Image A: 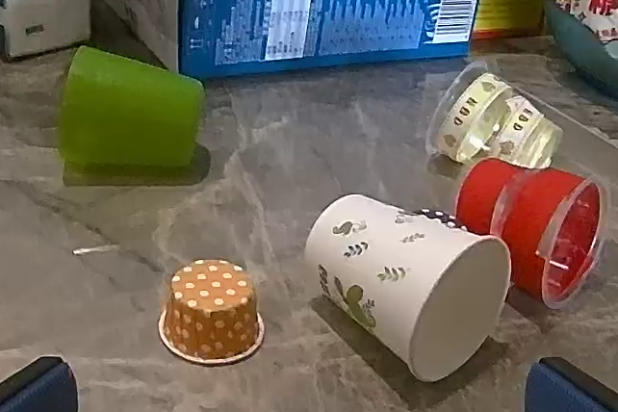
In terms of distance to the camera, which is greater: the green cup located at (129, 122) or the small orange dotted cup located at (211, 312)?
green cup
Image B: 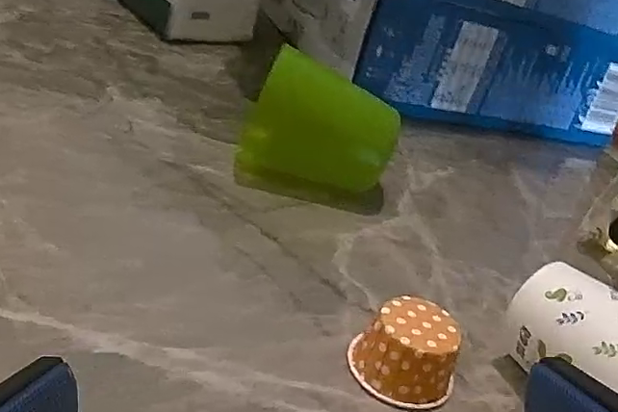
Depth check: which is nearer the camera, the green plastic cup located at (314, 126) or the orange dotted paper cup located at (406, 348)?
orange dotted paper cup
